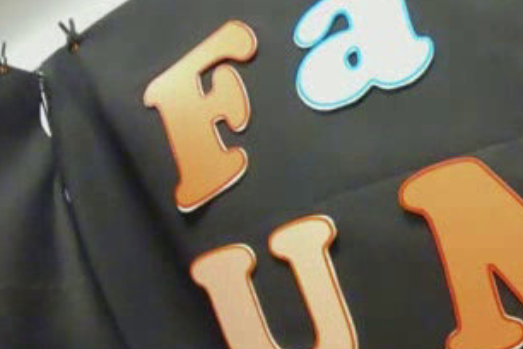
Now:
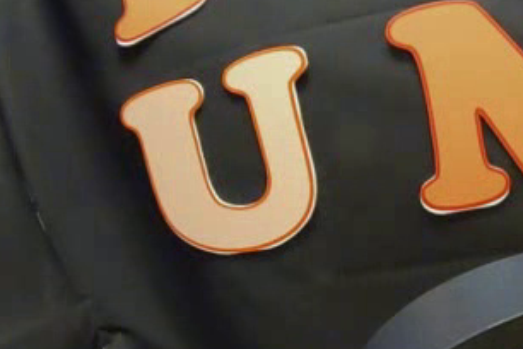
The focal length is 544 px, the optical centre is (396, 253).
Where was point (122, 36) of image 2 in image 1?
[181, 202]
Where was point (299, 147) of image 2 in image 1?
[339, 306]
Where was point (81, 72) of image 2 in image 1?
[154, 227]
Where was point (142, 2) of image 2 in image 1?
[193, 170]
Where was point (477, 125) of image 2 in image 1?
[491, 280]
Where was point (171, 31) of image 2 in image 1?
[221, 199]
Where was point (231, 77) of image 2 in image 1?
[275, 244]
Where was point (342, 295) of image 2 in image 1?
out of view
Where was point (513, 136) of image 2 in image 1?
out of view
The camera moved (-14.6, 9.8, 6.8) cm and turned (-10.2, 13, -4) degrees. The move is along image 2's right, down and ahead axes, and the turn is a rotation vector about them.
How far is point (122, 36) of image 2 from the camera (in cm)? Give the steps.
Same point in image 1: (181, 202)
Lens distortion: too large to triangulate
Depth by eye: about 78.1 cm
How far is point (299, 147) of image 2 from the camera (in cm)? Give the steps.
Same point in image 1: (339, 306)
Lens distortion: too large to triangulate
Depth by eye: about 76.6 cm
